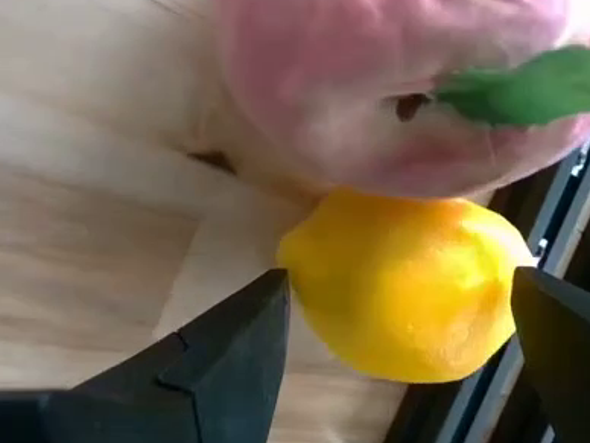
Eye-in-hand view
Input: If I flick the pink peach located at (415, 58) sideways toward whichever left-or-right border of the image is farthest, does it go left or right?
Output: left
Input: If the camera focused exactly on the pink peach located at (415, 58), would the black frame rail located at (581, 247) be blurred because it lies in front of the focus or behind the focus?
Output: behind the focus
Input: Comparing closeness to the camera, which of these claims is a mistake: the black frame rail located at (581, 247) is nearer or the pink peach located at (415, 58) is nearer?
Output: the black frame rail is nearer
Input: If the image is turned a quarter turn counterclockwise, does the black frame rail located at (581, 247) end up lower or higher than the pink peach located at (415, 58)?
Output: higher
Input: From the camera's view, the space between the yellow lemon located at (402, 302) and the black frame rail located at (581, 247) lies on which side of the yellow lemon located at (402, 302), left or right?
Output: right
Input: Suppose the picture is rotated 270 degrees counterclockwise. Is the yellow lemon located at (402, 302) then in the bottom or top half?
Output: bottom
